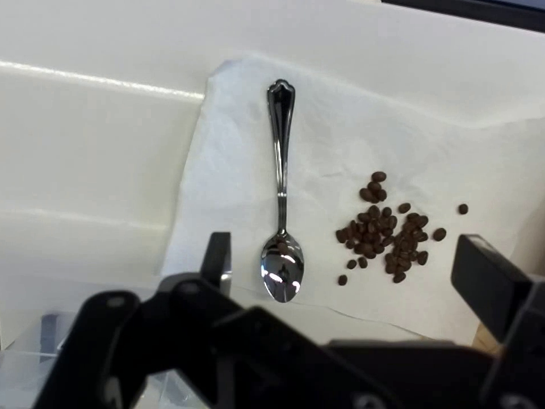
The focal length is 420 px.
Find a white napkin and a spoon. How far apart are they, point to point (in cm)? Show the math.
White napkin: pixel (488, 168), depth ≈ 32.3 cm
Spoon: pixel (281, 257), depth ≈ 33.2 cm
Difference in the image plane ≈ 17.5 cm
Depth difference = 33.2 - 32.3 = 0.9 cm
Total distance = √(difference in the image plane² + depth difference²) = √(17.5² + 0.9²) = 17.5 cm
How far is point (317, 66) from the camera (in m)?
0.289
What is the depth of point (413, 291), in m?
0.360
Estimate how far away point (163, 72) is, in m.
0.285
